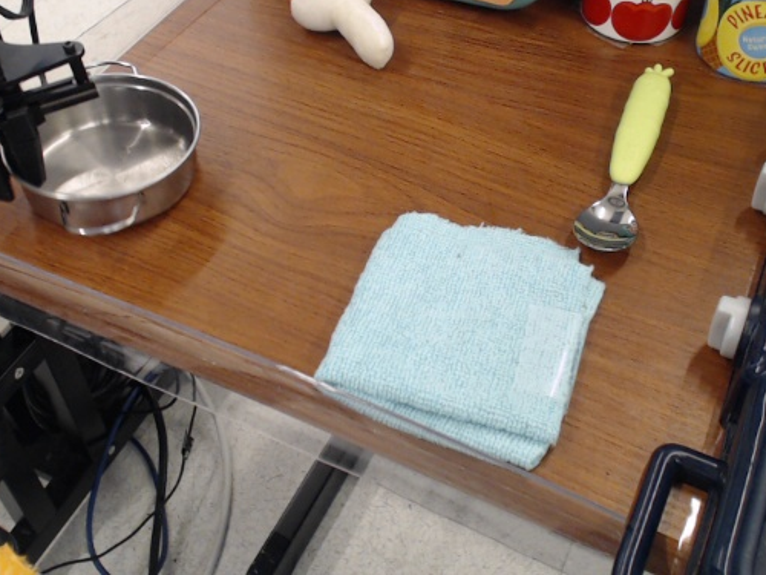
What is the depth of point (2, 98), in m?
0.45
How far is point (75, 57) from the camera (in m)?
0.44
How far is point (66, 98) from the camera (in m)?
0.45
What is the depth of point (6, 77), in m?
0.43
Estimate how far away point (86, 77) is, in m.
0.45
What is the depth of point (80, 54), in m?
0.44
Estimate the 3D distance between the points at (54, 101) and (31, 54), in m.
0.03
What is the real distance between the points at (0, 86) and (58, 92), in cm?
2.9
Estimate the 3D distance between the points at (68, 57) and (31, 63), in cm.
1.7
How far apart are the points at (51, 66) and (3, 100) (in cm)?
3.2
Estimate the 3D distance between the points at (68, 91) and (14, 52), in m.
0.03
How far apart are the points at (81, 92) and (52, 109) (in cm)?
1.6
